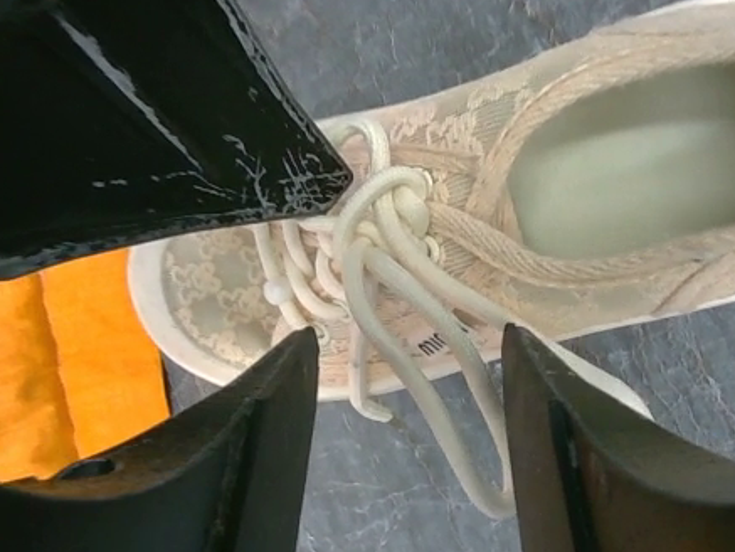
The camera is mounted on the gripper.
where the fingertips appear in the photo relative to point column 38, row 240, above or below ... below
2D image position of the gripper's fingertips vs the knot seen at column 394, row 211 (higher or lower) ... lower
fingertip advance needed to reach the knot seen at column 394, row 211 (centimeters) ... 2.5
